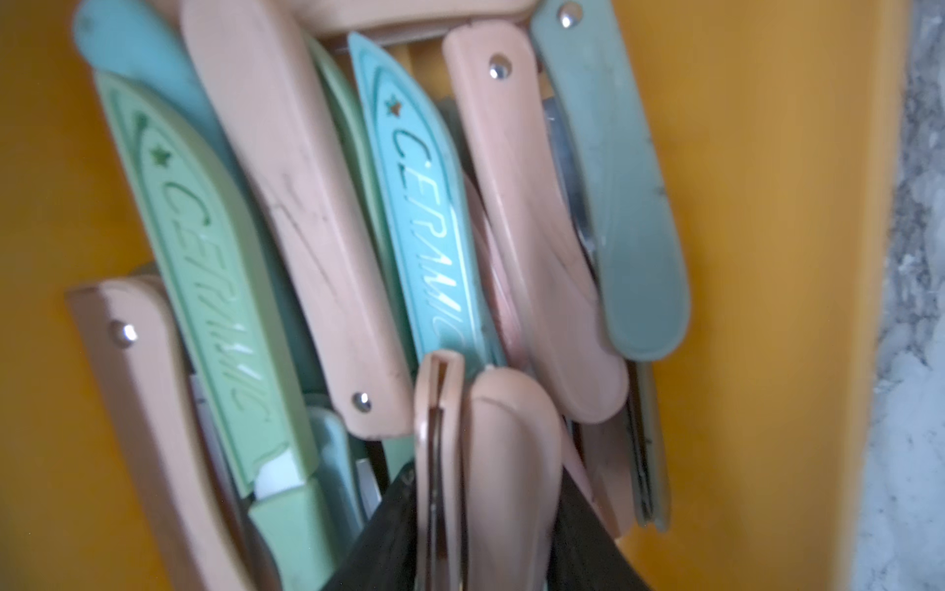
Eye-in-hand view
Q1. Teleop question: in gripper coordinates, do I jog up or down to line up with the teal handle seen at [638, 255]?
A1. up

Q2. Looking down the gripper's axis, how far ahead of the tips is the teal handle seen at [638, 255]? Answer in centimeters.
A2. 1.5 centimeters

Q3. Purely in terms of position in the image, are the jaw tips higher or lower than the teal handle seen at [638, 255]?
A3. lower

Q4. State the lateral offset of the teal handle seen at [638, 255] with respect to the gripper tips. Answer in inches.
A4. 1.6 inches to the right

